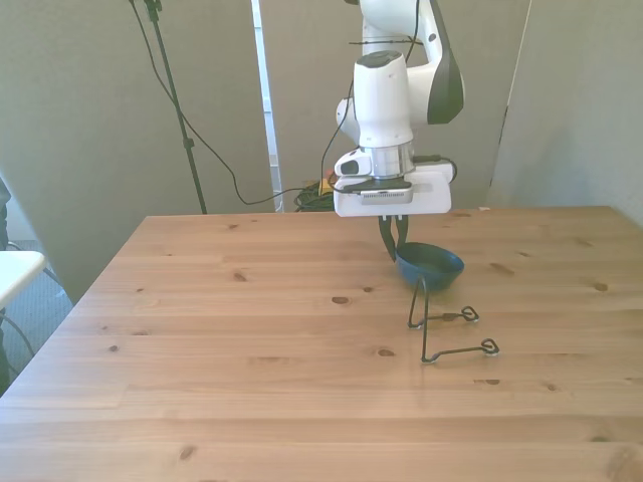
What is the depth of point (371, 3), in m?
0.721
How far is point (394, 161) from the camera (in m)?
0.608
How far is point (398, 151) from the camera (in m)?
0.603
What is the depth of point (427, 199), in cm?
64.4
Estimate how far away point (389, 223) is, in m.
0.692
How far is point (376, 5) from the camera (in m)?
0.717
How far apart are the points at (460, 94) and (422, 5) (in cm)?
19.1
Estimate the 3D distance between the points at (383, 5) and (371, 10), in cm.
2.9
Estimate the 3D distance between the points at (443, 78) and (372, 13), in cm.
22.8
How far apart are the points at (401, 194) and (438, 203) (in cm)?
6.2
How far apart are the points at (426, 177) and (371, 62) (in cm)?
19.3
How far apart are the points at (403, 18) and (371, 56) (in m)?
0.196
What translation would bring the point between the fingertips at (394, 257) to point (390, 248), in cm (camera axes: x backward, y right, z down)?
1.8, -1.1, -1.7
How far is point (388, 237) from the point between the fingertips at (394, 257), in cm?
4.9
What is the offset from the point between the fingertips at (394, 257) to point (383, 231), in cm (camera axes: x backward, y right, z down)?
3.1, -2.5, -4.8
